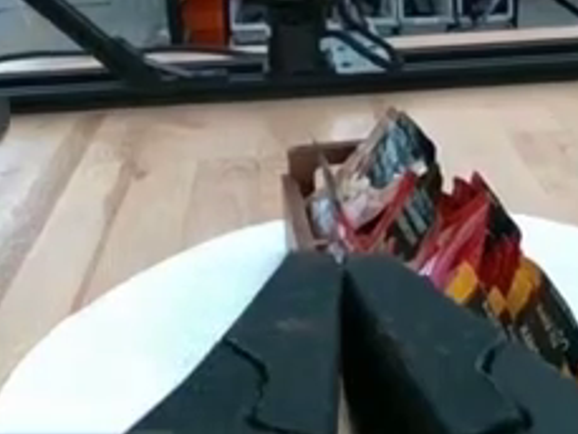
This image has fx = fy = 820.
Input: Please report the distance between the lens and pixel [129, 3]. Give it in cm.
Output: 288 centimeters
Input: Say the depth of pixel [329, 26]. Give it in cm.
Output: 75 centimeters
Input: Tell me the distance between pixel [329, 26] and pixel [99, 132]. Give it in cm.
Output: 23 centimeters
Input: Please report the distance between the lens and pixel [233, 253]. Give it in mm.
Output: 478 millimeters
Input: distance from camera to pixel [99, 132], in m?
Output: 0.69 meters
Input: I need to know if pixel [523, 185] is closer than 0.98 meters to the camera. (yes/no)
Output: yes
